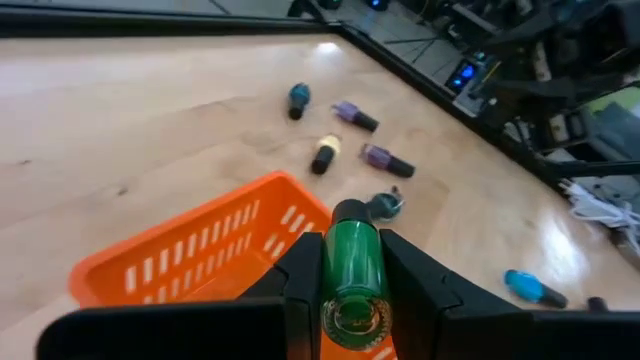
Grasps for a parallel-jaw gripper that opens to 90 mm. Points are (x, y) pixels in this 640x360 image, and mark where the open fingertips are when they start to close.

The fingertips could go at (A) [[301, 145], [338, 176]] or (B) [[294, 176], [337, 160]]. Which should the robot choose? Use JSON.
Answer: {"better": "A", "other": "finger_hits_object"}

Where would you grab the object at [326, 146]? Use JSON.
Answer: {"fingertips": [[304, 144], [341, 169]]}

